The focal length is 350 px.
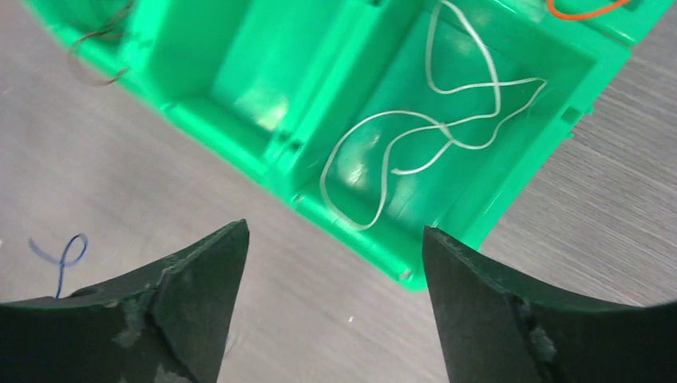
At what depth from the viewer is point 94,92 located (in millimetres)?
334

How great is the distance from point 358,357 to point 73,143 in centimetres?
35.8

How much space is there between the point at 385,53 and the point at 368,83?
0.023m

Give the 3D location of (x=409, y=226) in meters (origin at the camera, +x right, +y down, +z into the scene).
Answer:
(0.054, 0.026, 0.270)

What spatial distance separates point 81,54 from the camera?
277mm

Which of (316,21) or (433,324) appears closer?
(316,21)

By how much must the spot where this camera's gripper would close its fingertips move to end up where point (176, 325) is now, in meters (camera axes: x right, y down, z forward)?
(-0.038, 0.017, -0.064)

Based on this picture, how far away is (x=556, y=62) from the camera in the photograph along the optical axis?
0.179 m

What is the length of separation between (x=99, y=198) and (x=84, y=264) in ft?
0.284

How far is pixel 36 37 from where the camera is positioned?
0.340m

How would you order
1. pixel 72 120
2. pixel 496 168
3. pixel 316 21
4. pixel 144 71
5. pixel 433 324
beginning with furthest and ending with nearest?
pixel 72 120, pixel 433 324, pixel 316 21, pixel 144 71, pixel 496 168

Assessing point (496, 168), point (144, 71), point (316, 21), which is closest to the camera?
point (496, 168)

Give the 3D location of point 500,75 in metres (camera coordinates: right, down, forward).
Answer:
(0.108, -0.080, 0.233)

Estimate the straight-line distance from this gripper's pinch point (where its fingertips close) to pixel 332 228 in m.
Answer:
0.097

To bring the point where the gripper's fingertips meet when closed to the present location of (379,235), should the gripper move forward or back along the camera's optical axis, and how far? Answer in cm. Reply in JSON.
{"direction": "forward", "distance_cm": 9.6}

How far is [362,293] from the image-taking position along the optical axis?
0.296m

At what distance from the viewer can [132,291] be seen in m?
0.074

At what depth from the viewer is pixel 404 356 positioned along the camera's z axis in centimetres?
29.6

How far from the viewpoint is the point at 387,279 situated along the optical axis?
28.7cm

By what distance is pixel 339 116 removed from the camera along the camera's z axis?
0.786 ft

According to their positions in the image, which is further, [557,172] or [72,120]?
[72,120]

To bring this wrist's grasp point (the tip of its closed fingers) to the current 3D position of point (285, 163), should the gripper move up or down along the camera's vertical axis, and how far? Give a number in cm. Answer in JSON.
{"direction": "up", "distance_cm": 3.4}

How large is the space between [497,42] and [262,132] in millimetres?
185

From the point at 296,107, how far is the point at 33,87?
1.108 feet

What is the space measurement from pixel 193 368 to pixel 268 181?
0.151 m

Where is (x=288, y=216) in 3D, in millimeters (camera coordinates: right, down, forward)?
(-45, 21, 301)

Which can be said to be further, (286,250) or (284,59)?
(286,250)
